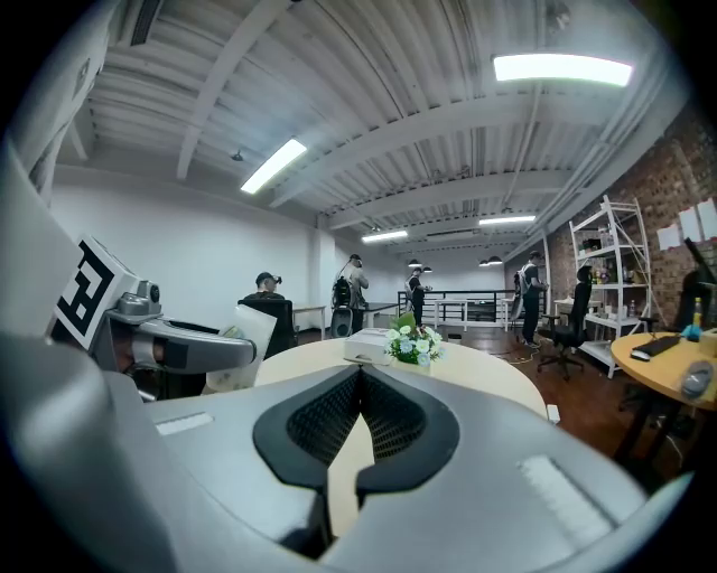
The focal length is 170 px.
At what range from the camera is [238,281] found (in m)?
2.475

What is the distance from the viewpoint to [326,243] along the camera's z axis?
4.024 m

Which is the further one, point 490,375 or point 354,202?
point 354,202

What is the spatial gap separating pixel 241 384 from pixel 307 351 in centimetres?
66.7

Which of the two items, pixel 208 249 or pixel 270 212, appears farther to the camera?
pixel 270 212

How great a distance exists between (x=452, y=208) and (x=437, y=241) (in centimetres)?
140.7

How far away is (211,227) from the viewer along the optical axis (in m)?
2.061

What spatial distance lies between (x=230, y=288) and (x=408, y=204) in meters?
3.504

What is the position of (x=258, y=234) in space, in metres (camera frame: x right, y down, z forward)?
(-1.914, -0.894, 2.776)

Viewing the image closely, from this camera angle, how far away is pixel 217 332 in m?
0.148

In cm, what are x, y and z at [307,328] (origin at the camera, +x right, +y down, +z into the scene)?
(-123.8, 104.2, 367.6)

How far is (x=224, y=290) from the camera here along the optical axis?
227.3cm

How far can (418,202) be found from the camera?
2917 millimetres

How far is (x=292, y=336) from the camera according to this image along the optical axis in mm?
1464

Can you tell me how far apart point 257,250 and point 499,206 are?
210.05 inches

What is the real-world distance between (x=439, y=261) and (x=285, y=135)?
5185 mm

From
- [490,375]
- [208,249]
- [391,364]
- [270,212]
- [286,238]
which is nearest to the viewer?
[490,375]

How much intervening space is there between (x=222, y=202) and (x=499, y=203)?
552.3cm

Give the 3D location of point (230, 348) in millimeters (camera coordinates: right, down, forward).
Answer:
(-108, 54, 113)

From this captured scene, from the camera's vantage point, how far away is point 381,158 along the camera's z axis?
2152 millimetres

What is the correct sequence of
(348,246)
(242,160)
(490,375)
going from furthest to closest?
(348,246) > (242,160) > (490,375)

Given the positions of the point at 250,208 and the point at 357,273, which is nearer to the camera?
the point at 357,273

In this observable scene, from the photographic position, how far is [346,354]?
0.672m
